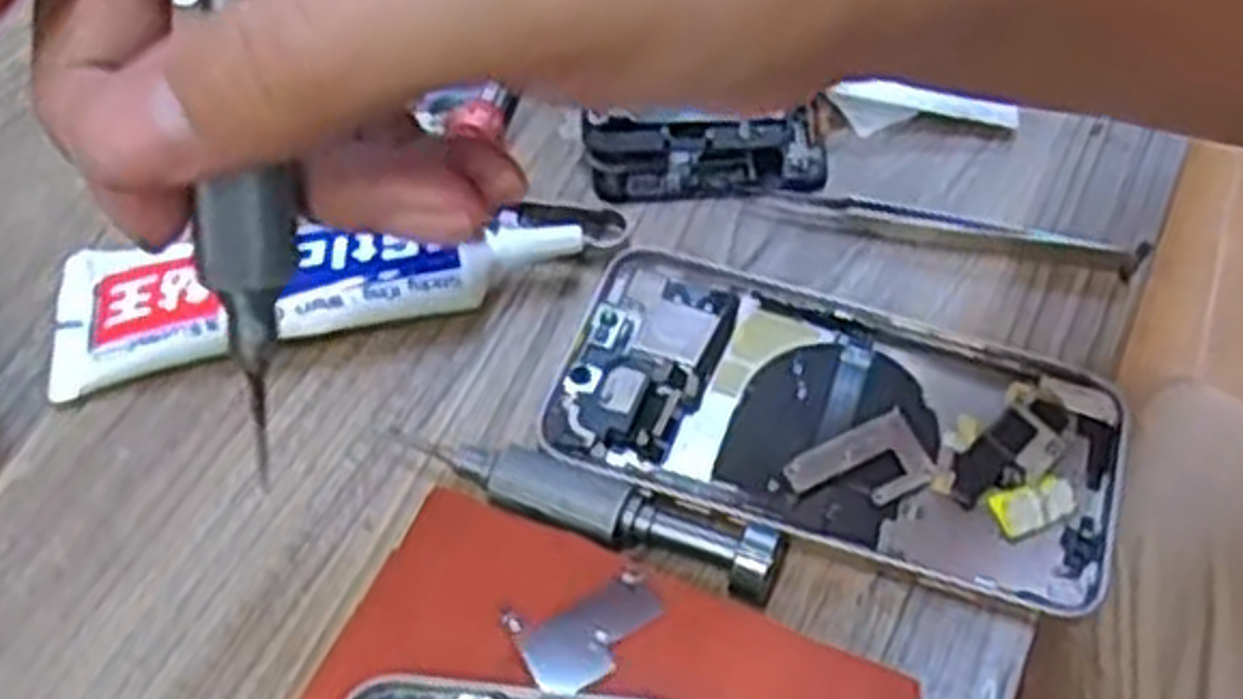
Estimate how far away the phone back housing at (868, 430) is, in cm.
35.9
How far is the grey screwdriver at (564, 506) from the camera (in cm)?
33.7
